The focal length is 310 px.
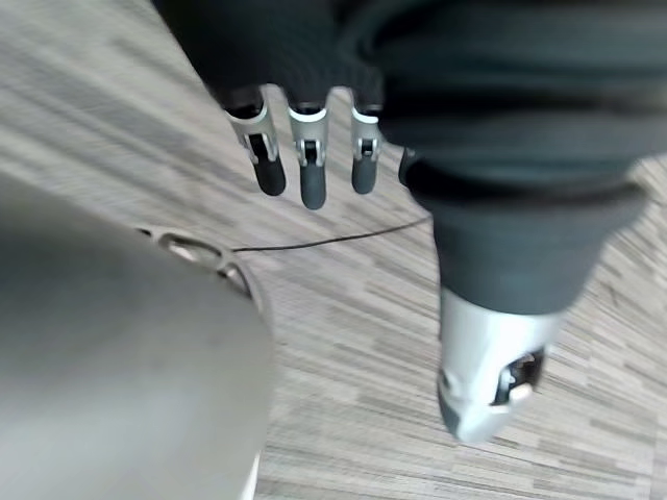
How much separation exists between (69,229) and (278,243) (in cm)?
56.3

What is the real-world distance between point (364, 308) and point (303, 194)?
0.560 metres

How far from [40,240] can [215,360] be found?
0.078 meters

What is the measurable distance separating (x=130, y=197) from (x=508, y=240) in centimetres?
67.7

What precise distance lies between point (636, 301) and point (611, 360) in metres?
0.298

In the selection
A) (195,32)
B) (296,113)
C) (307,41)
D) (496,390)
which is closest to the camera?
(307,41)

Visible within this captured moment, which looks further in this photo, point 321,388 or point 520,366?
point 321,388

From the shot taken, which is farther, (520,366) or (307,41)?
(520,366)

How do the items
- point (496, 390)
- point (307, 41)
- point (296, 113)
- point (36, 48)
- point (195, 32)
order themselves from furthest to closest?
point (36, 48), point (496, 390), point (296, 113), point (195, 32), point (307, 41)

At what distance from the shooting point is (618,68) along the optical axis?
0.143 feet

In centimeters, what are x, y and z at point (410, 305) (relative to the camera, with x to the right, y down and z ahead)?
(16.7, 11.8, 77.4)

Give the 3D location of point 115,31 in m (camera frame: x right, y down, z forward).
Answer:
(-0.443, -0.440, 0.606)

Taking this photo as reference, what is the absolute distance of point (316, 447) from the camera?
0.643m

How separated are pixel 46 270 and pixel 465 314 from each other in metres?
0.134

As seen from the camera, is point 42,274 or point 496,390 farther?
point 496,390

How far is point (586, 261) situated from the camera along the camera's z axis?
0.242 feet

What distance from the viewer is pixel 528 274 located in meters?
0.072

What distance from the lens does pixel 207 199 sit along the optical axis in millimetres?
634

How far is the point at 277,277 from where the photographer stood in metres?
0.649

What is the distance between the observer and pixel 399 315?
758 millimetres

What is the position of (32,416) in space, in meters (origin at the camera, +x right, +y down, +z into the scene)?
(-0.088, 0.045, 0.088)

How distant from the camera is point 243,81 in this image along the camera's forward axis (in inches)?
2.76

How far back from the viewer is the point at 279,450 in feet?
2.008
